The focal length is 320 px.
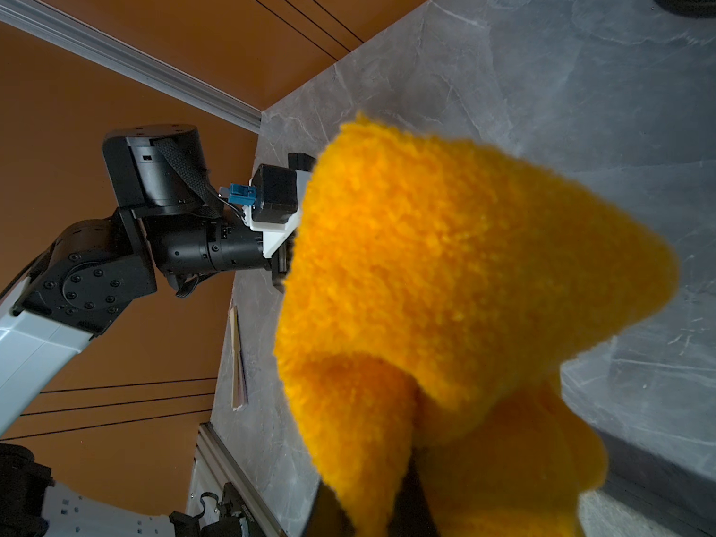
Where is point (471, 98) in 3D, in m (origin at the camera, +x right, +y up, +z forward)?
(0.123, 0.172, 0.331)

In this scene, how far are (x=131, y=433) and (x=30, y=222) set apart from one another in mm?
442

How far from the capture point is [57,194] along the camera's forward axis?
2.034 feet

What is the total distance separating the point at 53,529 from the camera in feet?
1.175

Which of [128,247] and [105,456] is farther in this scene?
[105,456]

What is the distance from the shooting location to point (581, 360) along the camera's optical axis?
23.0 cm

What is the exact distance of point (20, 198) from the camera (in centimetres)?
59.2

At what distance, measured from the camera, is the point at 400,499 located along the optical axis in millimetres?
63

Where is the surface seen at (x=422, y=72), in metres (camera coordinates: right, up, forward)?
(0.083, 0.233, 0.392)

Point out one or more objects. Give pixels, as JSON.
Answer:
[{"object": "cloth", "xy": [458, 299]}]

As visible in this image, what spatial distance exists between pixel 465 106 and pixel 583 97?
0.114 m

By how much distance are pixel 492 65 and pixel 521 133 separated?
3.37 inches

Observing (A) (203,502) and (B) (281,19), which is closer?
(B) (281,19)

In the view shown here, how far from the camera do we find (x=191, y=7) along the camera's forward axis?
515 millimetres

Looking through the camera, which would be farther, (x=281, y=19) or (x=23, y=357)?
(x=281, y=19)

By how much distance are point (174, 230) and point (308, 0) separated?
38.8 centimetres

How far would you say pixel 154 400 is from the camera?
744 mm

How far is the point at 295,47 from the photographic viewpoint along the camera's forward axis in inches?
22.19
